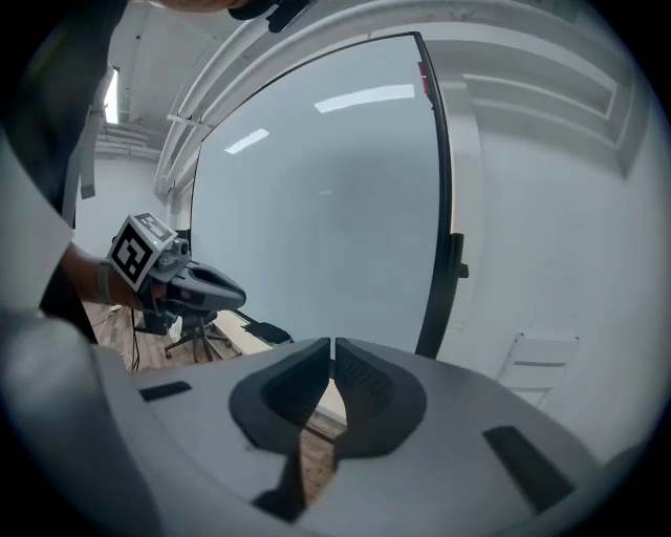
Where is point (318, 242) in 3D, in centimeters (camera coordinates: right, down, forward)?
(-3.9, -4.5, 33.9)

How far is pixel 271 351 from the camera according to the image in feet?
0.26

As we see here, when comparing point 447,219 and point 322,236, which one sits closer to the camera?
point 447,219

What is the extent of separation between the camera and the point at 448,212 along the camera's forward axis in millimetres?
218

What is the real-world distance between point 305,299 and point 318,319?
0.184ft

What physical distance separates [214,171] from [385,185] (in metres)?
0.78

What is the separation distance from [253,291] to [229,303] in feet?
1.05

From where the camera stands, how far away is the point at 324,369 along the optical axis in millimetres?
95

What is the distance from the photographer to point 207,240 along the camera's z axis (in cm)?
63.2

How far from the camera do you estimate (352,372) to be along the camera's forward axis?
82mm

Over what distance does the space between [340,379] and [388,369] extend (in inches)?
1.88

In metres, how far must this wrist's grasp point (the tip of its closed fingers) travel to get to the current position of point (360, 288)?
0.21

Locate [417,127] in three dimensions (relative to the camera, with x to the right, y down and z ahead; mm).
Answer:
(150, -250, 218)

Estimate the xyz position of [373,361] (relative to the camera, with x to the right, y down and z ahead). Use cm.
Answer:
(1.9, 5.0, 7.2)

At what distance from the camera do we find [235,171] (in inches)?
18.92

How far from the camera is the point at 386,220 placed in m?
0.27

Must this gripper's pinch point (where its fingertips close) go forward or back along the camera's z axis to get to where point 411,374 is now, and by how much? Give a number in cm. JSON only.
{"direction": "back", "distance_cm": 4.8}

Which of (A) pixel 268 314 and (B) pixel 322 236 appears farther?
(A) pixel 268 314

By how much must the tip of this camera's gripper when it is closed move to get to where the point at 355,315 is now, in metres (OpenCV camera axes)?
(0.048, 0.053, 0.208)

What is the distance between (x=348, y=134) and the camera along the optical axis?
28.0cm

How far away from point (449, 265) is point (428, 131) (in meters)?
0.24

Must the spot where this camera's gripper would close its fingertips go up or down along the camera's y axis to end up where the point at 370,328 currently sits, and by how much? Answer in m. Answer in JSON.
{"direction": "down", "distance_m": 0.079}

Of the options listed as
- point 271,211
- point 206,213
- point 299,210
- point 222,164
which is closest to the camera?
point 299,210

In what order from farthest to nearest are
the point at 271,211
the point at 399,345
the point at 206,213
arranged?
the point at 206,213, the point at 271,211, the point at 399,345

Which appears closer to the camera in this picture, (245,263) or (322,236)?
(322,236)

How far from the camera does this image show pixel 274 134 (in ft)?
1.24
